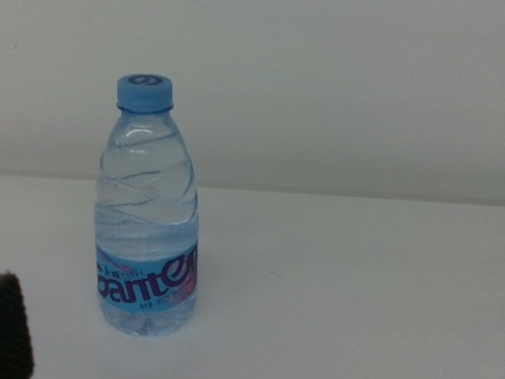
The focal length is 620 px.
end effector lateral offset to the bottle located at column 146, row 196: 2.6 inches to the left
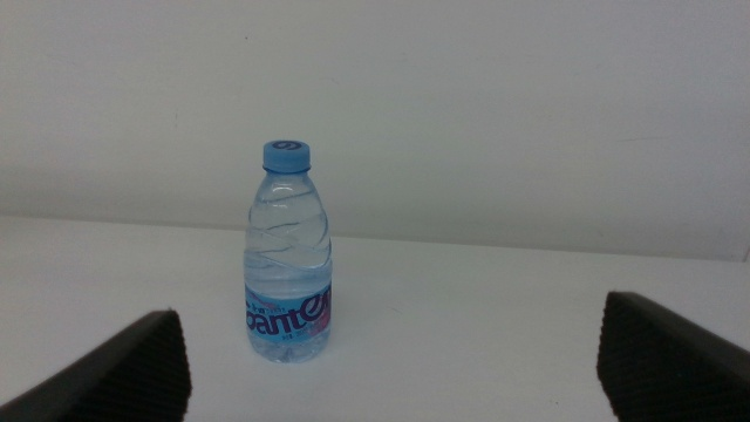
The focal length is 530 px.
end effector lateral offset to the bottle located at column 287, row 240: 2.6 inches to the left
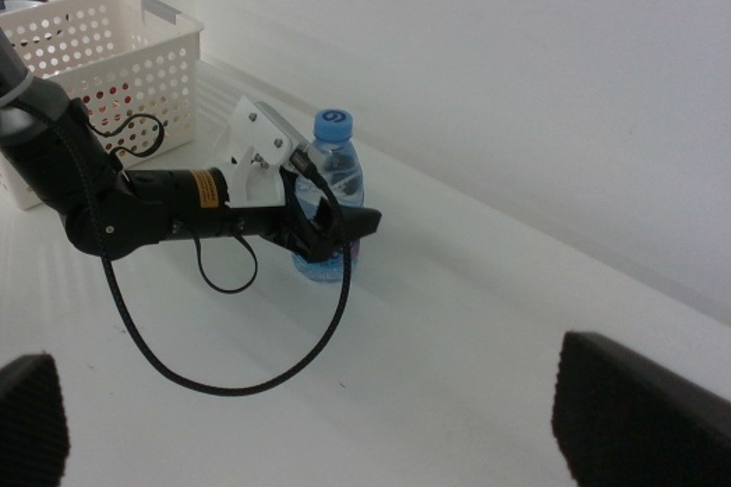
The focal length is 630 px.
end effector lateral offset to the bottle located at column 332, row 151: 1.2 inches to the right
